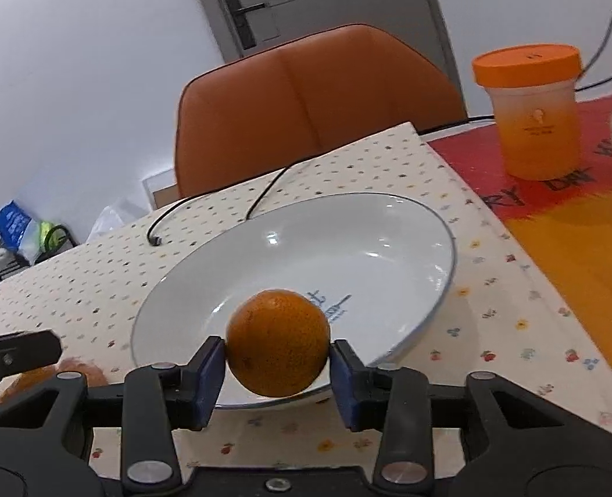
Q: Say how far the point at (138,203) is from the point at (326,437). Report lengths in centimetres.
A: 180.8 cm
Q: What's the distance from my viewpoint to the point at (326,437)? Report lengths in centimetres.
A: 19.4 cm
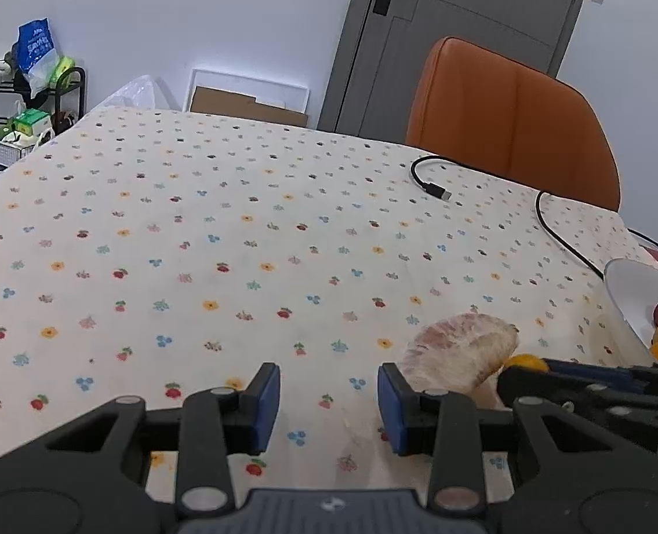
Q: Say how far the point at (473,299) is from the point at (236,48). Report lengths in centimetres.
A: 151.2 cm
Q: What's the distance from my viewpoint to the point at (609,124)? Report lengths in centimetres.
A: 116.4 cm
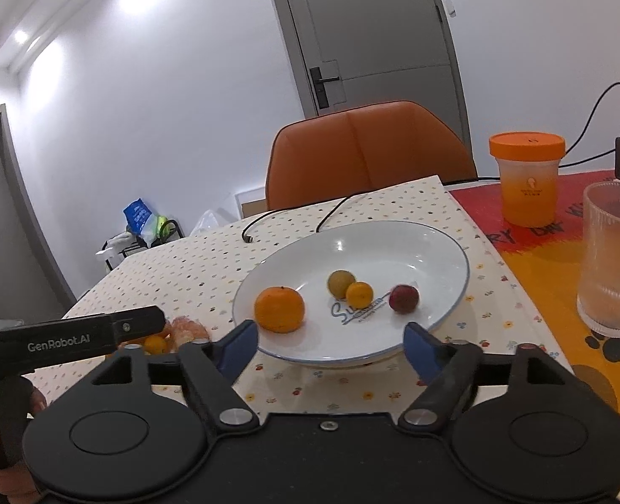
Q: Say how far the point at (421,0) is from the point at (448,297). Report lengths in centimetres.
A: 176.3 cm
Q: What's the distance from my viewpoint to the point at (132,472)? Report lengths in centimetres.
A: 3.6 cm
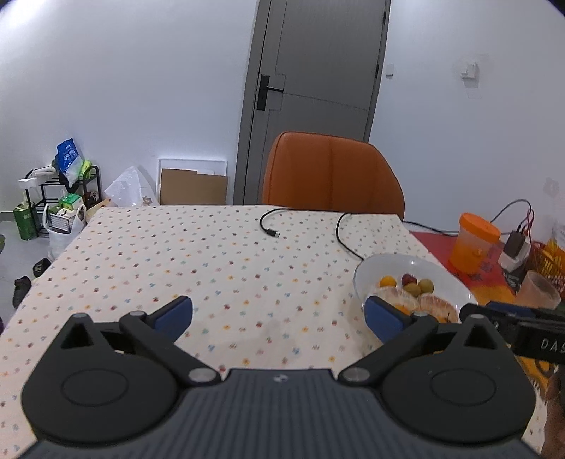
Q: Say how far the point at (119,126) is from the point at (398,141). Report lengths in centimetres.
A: 175.0 cm
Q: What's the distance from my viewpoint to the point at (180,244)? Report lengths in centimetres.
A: 39.5 cm
